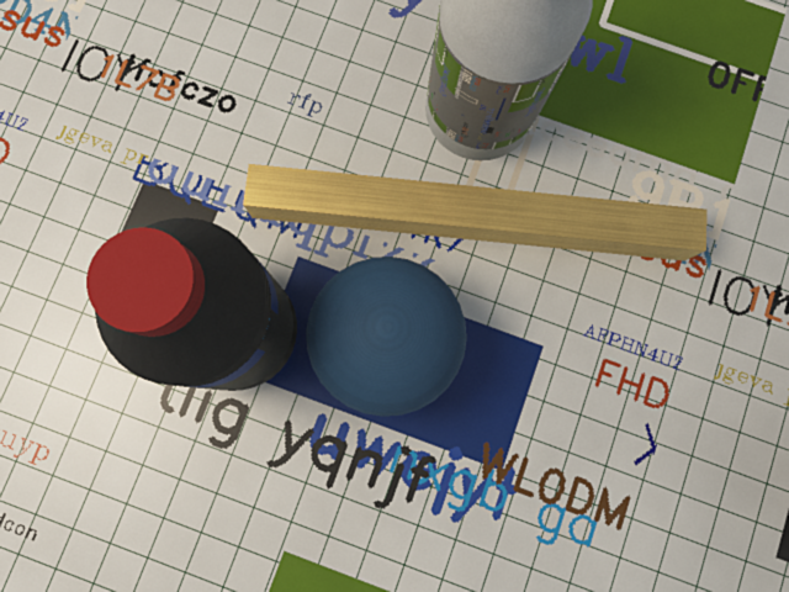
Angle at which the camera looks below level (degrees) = 81
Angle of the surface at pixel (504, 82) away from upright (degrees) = 1
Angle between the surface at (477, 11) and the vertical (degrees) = 27
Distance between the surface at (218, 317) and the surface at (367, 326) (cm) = 6.0
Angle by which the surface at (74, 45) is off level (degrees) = 0
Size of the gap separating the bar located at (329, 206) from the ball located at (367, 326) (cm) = 2.1
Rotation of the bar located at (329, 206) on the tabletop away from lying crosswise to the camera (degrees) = 6
